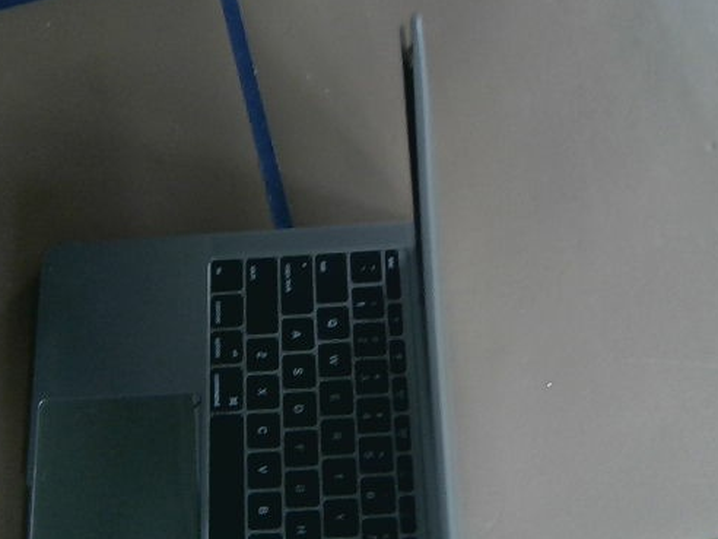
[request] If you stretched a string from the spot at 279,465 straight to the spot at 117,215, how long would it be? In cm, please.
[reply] 16.7
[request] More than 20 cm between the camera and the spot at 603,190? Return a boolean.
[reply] True
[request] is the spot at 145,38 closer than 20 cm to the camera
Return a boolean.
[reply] False
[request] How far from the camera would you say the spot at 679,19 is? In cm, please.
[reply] 38.2
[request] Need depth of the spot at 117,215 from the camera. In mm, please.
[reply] 387
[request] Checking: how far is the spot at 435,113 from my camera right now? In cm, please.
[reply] 38.3
